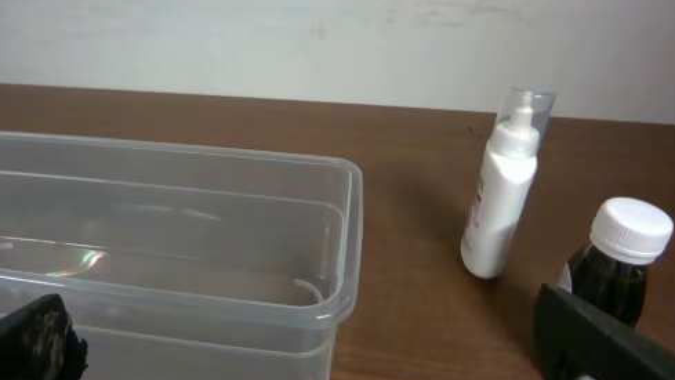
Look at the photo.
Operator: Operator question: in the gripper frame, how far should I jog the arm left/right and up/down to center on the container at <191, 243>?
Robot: 72 mm to the left; 135 mm down
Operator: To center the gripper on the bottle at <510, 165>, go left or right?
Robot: Right
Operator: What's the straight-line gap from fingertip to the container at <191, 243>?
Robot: 263 mm
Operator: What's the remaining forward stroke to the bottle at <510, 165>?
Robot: 194 mm
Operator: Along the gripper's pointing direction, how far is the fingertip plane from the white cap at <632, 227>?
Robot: 109 mm
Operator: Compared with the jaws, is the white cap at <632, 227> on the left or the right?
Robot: Right
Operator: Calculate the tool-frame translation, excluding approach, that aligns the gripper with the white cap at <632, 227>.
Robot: 168 mm to the right; 50 mm down
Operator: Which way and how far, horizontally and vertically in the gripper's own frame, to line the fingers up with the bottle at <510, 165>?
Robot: 149 mm to the right; 57 mm down
